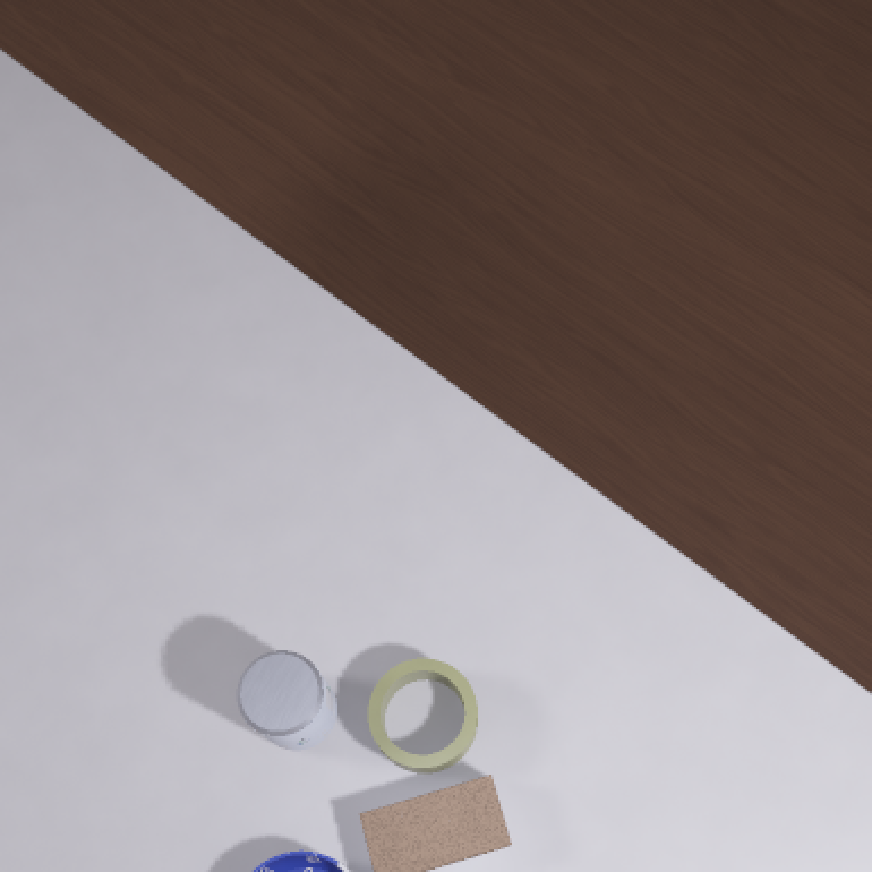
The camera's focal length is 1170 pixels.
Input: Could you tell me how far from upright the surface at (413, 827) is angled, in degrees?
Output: 90
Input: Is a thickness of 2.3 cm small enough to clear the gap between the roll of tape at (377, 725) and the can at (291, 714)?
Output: yep
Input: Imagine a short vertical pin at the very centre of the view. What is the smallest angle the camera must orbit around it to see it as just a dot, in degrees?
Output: 22
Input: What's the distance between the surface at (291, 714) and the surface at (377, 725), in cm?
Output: 9.2
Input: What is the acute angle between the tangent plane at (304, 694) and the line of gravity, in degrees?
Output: 89
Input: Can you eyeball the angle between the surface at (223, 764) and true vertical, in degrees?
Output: 90
